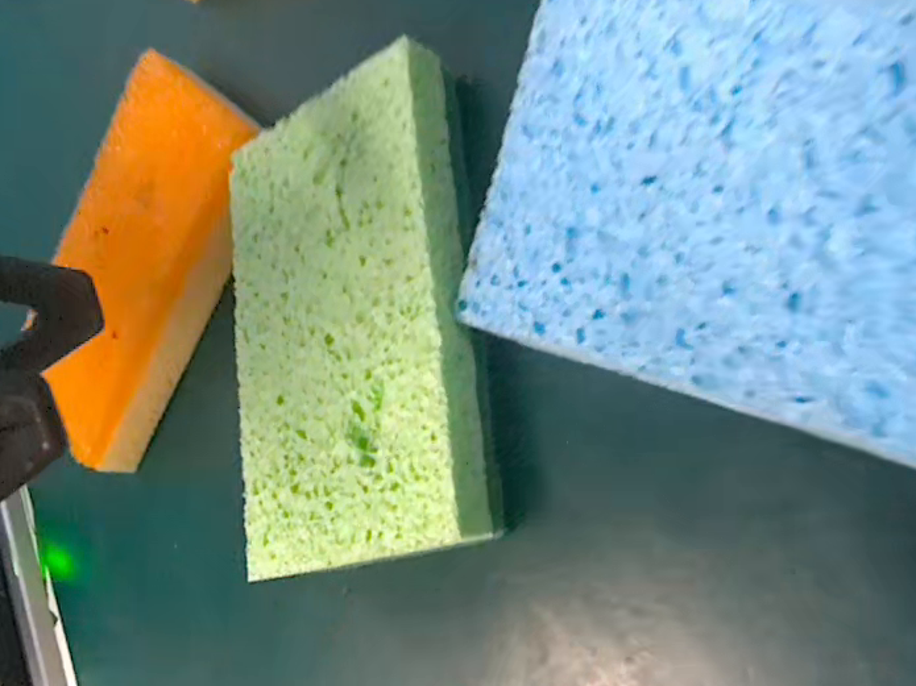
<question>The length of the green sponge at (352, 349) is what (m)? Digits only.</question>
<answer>0.117</answer>
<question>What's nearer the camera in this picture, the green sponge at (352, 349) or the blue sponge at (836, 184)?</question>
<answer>blue sponge</answer>
